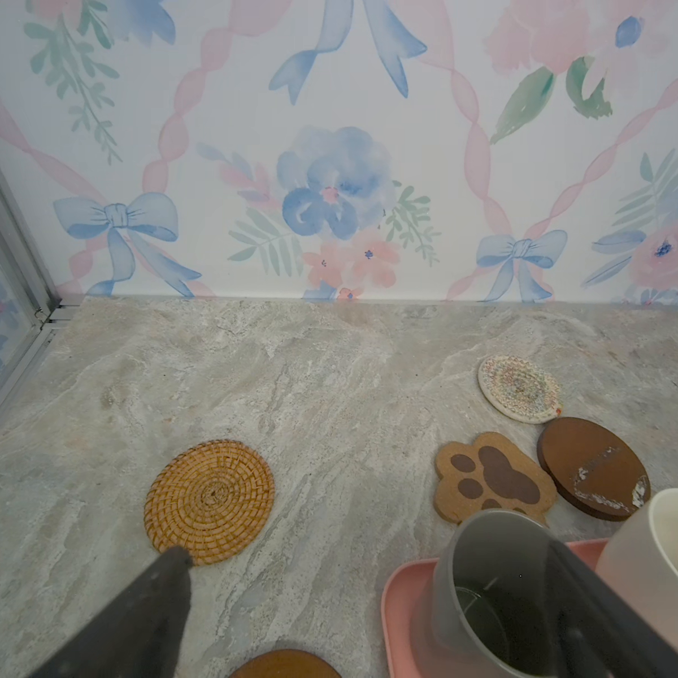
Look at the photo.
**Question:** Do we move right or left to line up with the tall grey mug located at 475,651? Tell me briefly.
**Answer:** Looks like right.

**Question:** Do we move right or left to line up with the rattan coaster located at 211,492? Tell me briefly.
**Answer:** Looks like left.

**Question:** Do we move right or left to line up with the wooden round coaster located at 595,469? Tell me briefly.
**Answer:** Looks like right.

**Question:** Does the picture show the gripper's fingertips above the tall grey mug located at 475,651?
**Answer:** Yes.

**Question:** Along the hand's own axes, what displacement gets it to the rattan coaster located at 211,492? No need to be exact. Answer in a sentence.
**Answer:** Move the gripper 13 centimeters left, 17 centimeters down and 18 centimeters forward.

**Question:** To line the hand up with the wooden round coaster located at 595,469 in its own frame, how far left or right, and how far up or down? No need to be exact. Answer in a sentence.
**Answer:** You'd move 24 centimeters right and 19 centimeters down.

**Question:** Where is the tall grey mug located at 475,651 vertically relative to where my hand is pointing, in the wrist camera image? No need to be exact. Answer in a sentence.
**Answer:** Moving 12 centimeters down aligns it.

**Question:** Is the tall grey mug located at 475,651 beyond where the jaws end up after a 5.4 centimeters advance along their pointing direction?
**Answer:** no

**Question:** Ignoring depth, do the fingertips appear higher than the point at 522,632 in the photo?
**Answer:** Yes.

